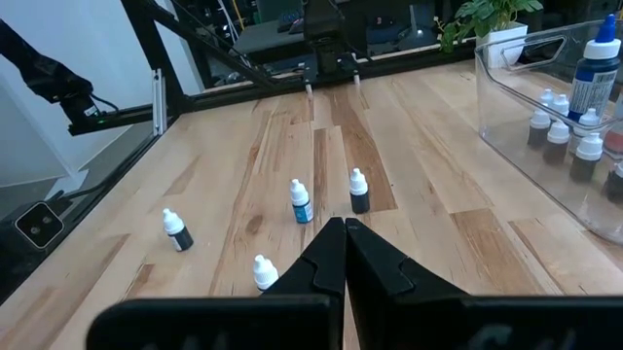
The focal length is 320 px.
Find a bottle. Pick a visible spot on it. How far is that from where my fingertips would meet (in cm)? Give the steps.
Where the fingertips would meet: at (342, 230), depth ≈ 10.9 cm
Bottle: at (302, 204), depth ≈ 32.3 cm
Ahead = object depth − fingertip depth = 32.3 − 10.9 = 21.4 cm
Right of the fingertips ≈ -1.9 cm
Down from the fingertips ≈ 1.0 cm
Distance = √(ahead² + right² + down²) = √(21.4² + (-1.9)² + 1.0²) = 21.5 cm
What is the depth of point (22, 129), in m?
2.248
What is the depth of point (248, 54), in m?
0.962
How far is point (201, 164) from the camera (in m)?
0.504
